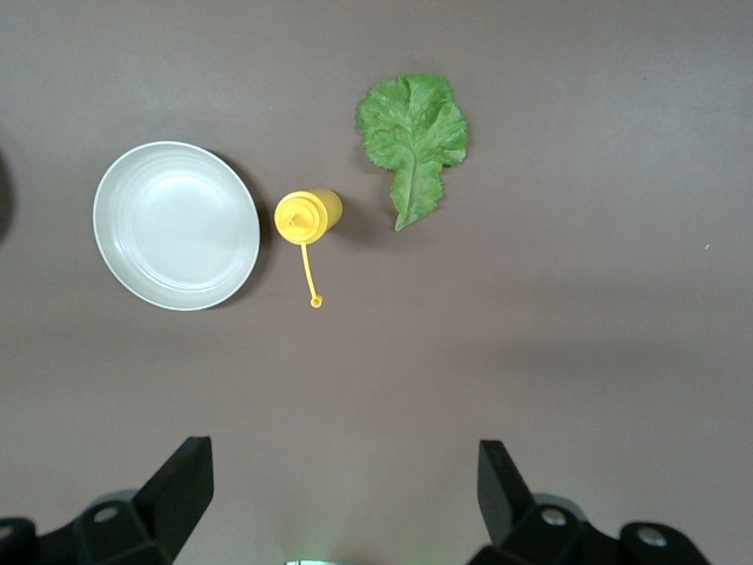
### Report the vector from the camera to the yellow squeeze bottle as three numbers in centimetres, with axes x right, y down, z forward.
-6.5, -6.2, 39.0

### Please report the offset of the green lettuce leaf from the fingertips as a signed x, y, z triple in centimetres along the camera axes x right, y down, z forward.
4.6, -23.7, 33.4

